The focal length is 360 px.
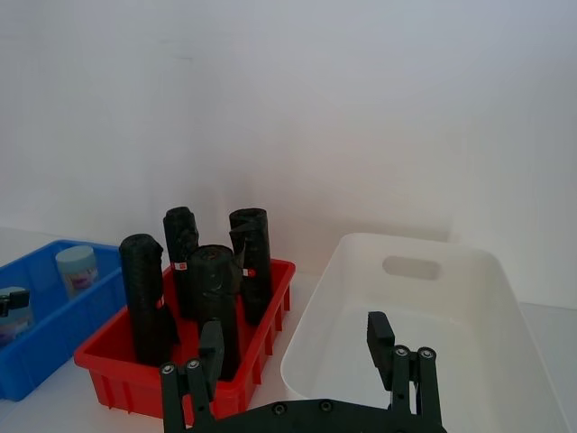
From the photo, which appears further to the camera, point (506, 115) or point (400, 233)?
point (400, 233)

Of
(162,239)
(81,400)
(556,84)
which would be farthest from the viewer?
(162,239)

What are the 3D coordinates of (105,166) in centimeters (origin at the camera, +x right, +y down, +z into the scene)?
(-34.3, -9.5, 66.5)

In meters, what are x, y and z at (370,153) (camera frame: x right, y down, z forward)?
(0.124, -0.093, 0.523)

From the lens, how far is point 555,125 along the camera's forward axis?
0.446 meters

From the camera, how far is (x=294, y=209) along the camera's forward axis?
0.592 m

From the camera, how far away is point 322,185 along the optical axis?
56.2 cm

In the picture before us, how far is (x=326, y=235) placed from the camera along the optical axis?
593mm

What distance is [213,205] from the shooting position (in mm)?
632

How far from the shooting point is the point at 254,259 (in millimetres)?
447

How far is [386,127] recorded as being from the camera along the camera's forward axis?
0.504m

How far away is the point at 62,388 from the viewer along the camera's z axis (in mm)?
396

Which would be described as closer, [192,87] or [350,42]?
[350,42]

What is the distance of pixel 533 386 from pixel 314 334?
191 millimetres

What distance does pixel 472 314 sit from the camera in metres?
0.464

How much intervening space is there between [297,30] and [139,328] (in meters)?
0.434

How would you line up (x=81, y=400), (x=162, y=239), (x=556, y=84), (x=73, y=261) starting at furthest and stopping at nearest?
(x=162, y=239) → (x=73, y=261) → (x=556, y=84) → (x=81, y=400)

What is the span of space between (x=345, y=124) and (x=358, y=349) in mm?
310

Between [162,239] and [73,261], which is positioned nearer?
[73,261]

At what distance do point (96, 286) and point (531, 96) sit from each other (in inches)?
23.96

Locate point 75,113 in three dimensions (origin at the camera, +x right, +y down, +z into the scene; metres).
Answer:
(-0.385, -0.189, 0.640)

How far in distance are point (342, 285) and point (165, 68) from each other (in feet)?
1.430

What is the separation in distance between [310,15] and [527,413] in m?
0.502
